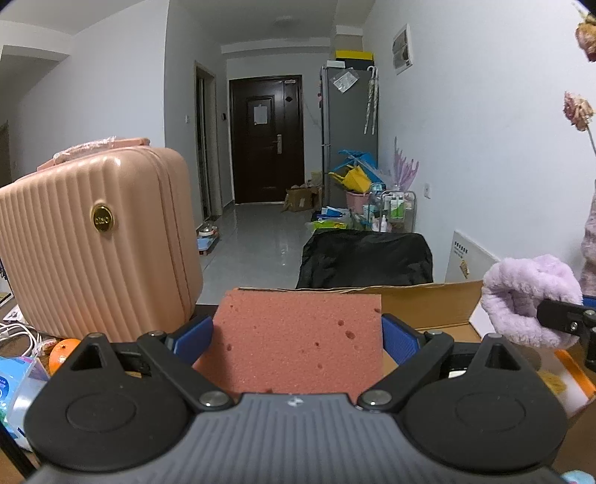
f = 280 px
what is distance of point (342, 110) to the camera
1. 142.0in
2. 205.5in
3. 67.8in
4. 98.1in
4
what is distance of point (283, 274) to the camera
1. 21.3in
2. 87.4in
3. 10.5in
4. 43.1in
2
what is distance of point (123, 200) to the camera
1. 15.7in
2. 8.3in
2
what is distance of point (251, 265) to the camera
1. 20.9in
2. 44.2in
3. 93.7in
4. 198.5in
3
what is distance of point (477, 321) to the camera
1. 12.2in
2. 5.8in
1
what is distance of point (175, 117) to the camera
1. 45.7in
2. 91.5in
2
